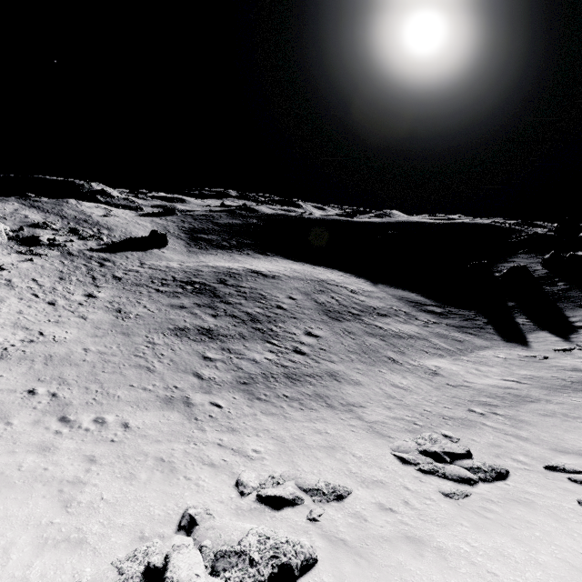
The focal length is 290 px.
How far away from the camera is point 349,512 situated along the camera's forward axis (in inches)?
324

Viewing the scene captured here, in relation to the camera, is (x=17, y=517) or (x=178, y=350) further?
(x=178, y=350)

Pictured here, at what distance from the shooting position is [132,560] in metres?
6.02

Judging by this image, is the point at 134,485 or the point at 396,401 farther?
the point at 396,401

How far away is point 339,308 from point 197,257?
2663 cm

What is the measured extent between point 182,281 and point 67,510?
26.7m

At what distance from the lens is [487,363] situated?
21172 millimetres

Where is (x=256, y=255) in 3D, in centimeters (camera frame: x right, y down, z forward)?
(-608, -624, 5188)

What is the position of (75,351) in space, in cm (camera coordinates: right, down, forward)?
(-1237, 348, 1673)

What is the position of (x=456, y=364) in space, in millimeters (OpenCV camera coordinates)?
(11843, 5224, 20766)

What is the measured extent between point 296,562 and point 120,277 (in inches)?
1267

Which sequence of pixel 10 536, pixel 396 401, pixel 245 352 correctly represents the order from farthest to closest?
pixel 245 352
pixel 396 401
pixel 10 536

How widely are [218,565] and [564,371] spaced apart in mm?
22529

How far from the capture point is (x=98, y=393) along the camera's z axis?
44.0ft

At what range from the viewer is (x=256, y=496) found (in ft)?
27.9

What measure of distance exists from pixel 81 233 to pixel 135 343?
107 ft

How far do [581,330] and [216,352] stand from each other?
28800 millimetres

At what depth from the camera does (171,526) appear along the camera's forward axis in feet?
23.6

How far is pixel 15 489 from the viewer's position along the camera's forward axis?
7602mm

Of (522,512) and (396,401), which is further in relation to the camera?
(396,401)

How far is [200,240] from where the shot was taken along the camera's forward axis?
184 feet

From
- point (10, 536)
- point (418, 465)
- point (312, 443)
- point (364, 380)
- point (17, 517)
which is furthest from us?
point (364, 380)

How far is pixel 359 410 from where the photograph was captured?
1456 cm
